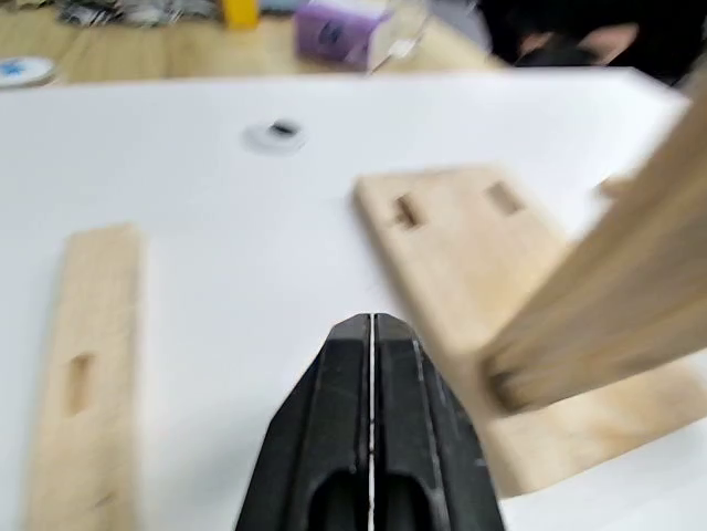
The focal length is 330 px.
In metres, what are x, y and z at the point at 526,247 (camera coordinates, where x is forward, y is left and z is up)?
(0.232, -0.112, 0.030)

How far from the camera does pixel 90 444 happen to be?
0.437 ft

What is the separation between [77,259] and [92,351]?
66 millimetres

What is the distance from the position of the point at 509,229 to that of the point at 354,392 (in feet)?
0.709

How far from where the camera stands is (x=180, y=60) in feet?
1.306

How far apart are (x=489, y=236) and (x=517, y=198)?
5.5 cm

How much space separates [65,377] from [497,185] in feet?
0.971

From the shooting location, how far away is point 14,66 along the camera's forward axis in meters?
0.339

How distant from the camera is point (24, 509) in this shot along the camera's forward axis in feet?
0.415

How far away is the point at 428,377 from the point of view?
67 mm

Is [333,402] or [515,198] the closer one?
[333,402]

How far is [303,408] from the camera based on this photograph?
63mm

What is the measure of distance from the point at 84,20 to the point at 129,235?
0.449 metres

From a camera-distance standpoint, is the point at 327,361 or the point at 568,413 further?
the point at 568,413

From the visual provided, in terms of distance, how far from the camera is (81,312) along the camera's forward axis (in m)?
0.168

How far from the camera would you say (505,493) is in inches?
5.91

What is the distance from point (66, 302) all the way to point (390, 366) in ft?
0.616

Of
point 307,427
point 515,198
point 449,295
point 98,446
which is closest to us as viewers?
point 307,427

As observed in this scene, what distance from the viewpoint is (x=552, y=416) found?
15.9 centimetres

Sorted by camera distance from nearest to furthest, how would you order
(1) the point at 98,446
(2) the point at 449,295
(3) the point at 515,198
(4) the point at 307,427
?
(4) the point at 307,427
(1) the point at 98,446
(2) the point at 449,295
(3) the point at 515,198

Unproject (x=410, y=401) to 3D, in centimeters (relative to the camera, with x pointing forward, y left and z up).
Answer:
(6.3, -0.9, -2.1)

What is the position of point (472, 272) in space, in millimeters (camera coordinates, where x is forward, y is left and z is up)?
(211, -68, 11)

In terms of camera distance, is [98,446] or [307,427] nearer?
[307,427]
